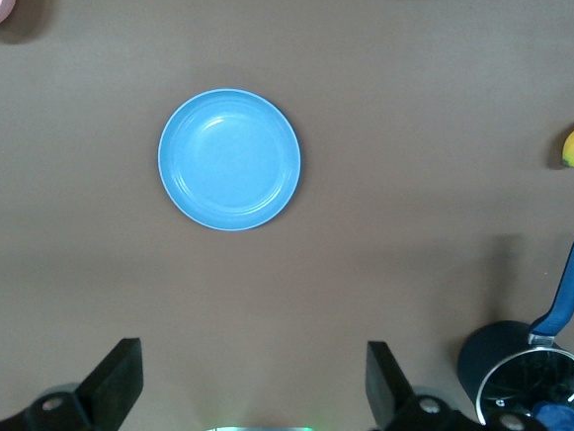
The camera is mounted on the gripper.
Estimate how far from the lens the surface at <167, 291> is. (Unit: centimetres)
About 61.2 cm.

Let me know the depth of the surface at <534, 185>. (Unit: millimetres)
About 569 mm from the camera.

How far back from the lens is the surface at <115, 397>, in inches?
Maybe 5.0 in.

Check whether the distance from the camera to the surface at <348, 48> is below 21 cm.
no

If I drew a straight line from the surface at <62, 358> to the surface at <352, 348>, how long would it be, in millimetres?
The distance is about 492 mm.

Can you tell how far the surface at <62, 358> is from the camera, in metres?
Roughly 0.645 m.

